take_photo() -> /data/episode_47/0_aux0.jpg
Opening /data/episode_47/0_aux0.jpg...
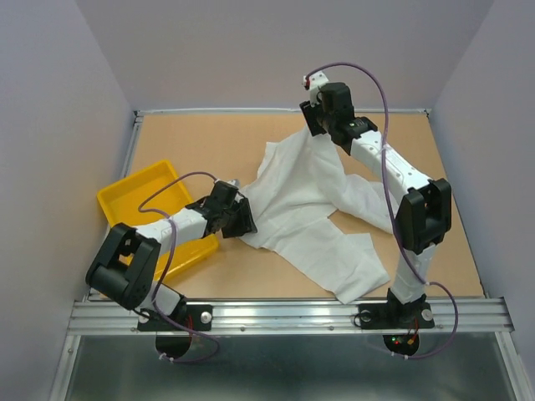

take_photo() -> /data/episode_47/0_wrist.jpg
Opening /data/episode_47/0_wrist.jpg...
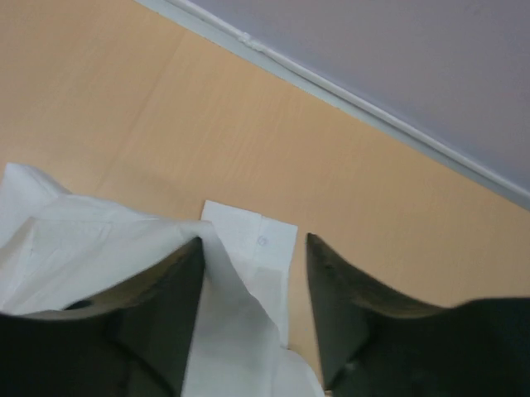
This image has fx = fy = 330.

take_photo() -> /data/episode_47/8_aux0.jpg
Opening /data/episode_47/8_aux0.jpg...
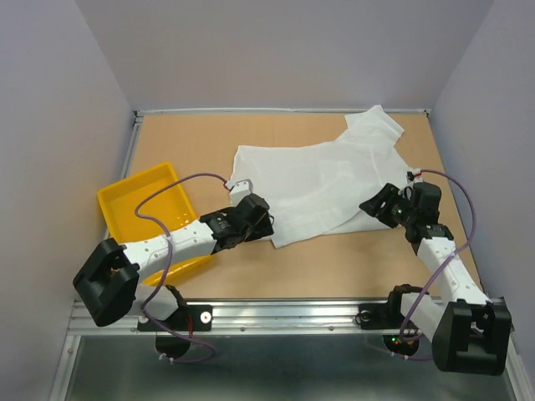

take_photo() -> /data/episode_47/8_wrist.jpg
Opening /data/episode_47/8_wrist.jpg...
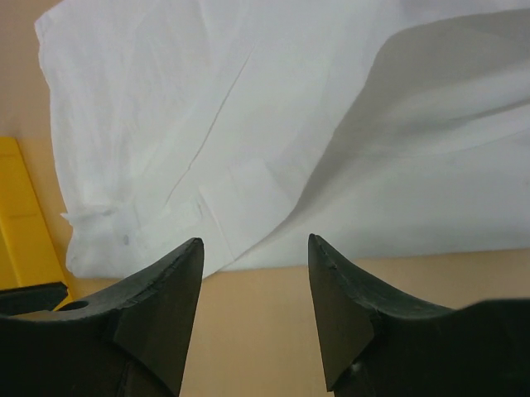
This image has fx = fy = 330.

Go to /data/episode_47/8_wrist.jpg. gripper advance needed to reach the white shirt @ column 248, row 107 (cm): 13.9
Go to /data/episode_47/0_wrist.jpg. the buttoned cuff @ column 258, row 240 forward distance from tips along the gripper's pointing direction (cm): 11.9
